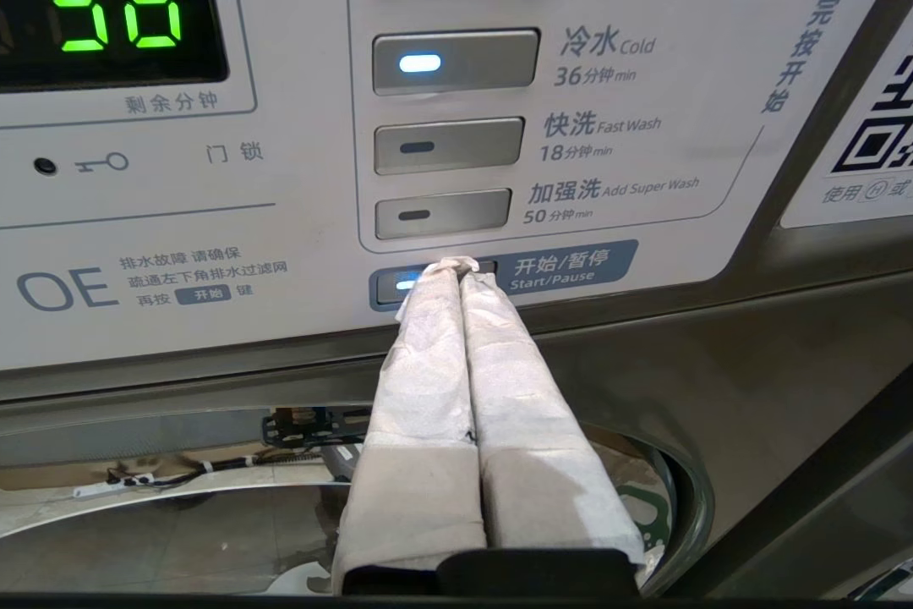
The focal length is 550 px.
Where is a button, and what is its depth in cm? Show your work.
Position in the image: (453, 60)
Edge pixels: (373, 66), (535, 57)
Size in the image = √((535 − 373)² + (66 − 57)²) = 162 px
Physical size ≈ 2.5 cm
Depth = focal length × physical size ÷ size in the image = 550 × 2.5 ÷ 162 = 8.5 cm
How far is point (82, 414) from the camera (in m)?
0.140
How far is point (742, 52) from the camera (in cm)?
9.5
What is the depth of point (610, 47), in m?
0.086
